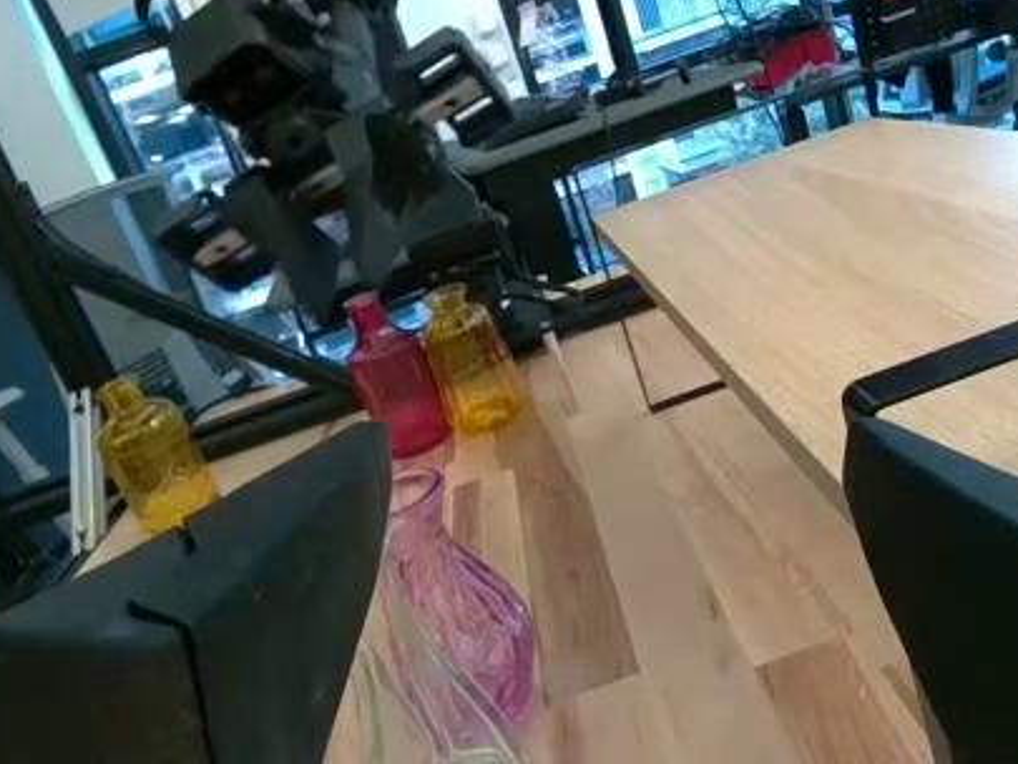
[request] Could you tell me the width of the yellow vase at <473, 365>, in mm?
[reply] Something like 59 mm.
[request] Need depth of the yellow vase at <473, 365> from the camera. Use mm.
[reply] The camera is 633 mm from the yellow vase at <473, 365>.
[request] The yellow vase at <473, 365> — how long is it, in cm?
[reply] close to 11.6 cm
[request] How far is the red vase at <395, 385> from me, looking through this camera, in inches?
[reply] Roughly 25.3 in.
